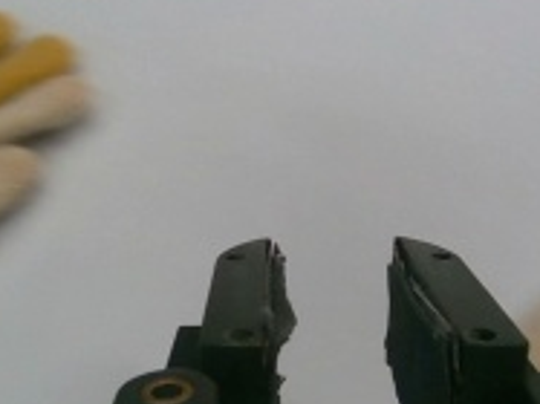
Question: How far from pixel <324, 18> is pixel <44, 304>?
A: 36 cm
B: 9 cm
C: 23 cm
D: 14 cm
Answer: D

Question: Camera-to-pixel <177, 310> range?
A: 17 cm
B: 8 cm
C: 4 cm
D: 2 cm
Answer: A

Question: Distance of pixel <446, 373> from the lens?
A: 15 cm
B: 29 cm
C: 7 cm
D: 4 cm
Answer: C

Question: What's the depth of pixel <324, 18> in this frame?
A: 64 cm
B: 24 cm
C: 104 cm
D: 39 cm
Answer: B

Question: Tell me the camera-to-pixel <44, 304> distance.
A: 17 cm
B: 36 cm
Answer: A

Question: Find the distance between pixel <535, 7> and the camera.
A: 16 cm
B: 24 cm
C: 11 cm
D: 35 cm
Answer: B

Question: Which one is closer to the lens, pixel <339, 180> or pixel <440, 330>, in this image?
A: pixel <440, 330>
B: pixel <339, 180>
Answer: A

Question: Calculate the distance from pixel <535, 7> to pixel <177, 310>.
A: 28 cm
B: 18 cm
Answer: B

